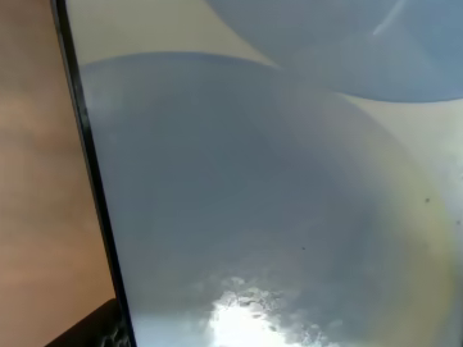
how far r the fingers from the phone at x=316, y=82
About 2.3 in

